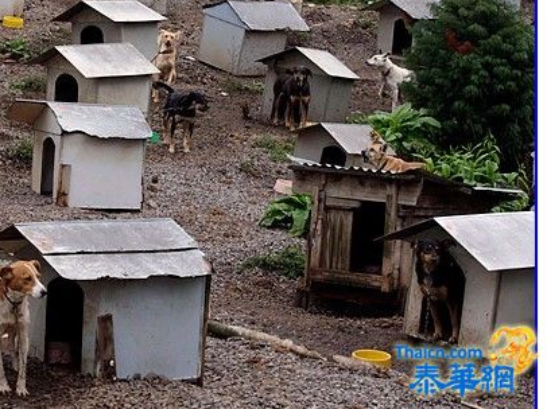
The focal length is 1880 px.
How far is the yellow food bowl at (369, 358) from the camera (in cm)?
1825.0
